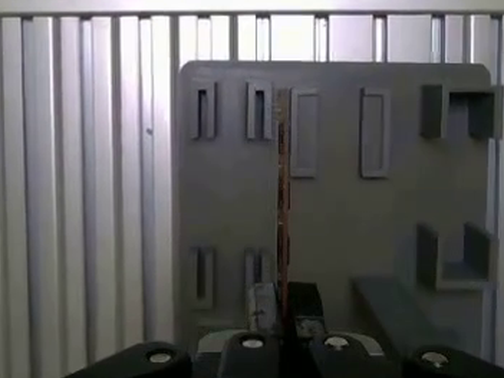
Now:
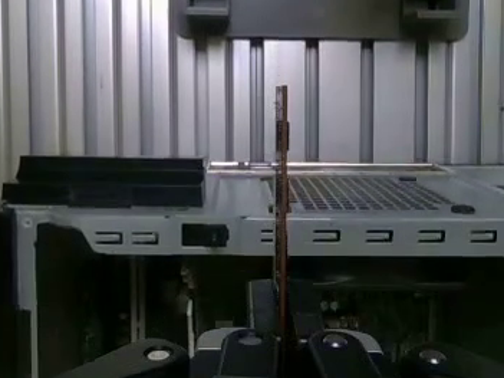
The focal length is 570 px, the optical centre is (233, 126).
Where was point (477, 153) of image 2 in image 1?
out of view
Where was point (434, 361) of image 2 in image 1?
on the gripper
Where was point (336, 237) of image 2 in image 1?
out of view
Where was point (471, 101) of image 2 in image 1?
out of view
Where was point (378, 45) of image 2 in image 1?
out of view
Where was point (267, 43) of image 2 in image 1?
out of view
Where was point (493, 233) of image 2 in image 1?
out of view
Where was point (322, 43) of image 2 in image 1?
out of view
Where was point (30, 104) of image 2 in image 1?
out of view
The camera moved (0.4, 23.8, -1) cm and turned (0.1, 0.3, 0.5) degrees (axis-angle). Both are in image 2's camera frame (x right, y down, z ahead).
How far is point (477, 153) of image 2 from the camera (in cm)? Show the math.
Match in image 1: out of view, so can't triangulate
Depth ≈ 40.7 cm
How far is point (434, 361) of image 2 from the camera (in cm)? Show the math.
Match in image 1: it moves with the camera, so can't triangulate
Depth ≈ 11.5 cm
